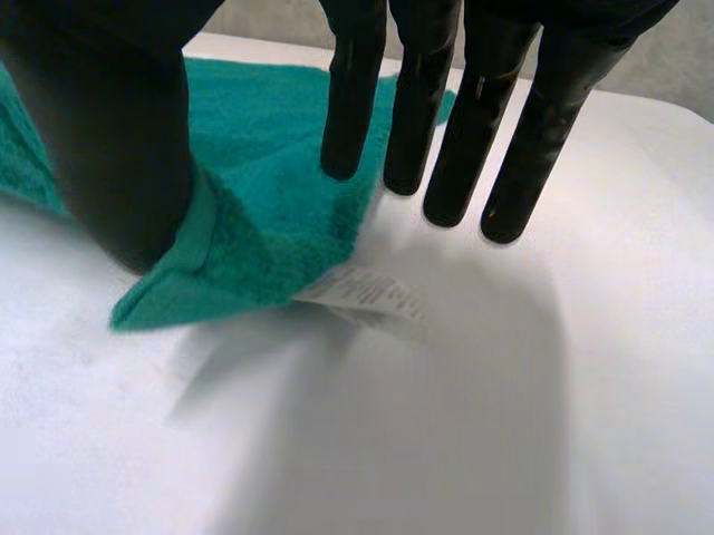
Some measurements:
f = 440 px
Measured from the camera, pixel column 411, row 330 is 162 mm away.
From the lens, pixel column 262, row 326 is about 157 mm away.
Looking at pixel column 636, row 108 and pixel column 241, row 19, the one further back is pixel column 241, row 19.
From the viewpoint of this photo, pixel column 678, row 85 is 564 mm away.
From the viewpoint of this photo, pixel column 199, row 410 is 131 mm away.
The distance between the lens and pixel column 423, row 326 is 165 mm.
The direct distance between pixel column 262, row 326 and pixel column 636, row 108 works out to 556 mm.
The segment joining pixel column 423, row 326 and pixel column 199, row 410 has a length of 82 mm.
